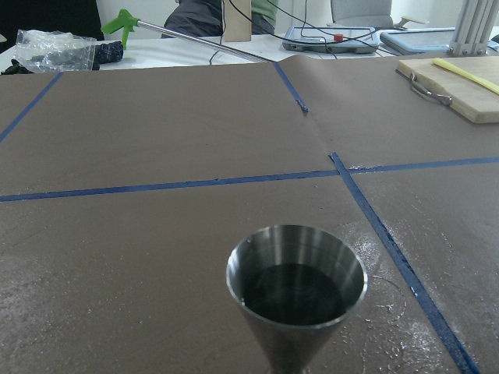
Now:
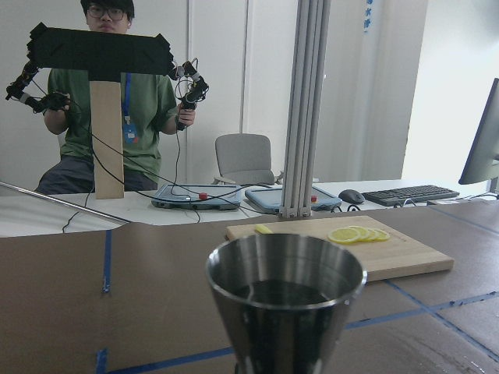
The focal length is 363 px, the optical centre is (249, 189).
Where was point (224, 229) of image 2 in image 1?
[395, 63]
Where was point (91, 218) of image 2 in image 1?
[232, 58]
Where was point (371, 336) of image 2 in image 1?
out of view
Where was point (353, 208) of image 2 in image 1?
out of view
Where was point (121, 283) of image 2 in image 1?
[315, 105]
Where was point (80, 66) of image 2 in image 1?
out of view
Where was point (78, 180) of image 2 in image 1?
[201, 23]
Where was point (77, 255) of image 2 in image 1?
[259, 81]
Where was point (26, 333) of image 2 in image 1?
[257, 138]
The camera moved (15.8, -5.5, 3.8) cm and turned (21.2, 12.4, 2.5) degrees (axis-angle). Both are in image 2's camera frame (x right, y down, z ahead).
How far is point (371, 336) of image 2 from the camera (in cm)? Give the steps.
Same point in image 1: out of view, so can't triangulate
Depth ≈ 41.8 cm
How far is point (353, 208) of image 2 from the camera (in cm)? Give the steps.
Same point in image 1: out of view, so can't triangulate
Depth ≈ 128.6 cm
